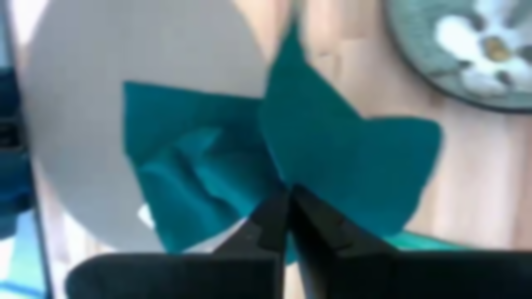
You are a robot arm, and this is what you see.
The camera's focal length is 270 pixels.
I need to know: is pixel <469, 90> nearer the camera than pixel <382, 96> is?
yes

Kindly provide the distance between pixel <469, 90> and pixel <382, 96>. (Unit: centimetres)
about 6.5 cm

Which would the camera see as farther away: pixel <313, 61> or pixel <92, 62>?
pixel <92, 62>

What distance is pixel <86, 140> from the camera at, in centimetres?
about 36.6 cm

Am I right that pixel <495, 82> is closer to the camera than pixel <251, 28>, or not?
yes

